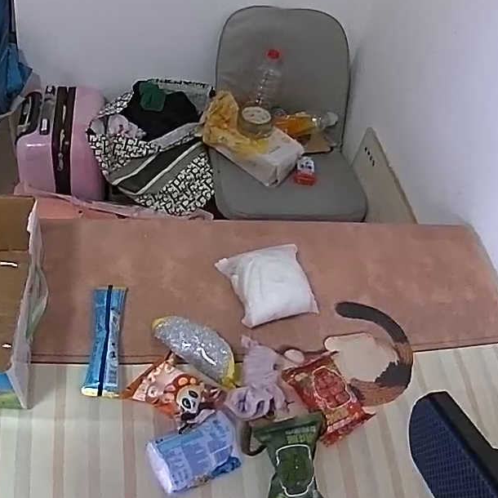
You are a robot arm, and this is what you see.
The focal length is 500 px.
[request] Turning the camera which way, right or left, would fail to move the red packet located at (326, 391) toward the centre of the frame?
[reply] left
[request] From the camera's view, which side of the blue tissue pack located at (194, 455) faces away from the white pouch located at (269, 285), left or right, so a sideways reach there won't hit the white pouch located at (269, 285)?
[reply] left
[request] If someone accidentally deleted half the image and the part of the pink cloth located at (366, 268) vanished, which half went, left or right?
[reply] right
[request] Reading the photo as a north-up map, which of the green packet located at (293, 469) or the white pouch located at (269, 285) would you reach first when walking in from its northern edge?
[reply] the white pouch
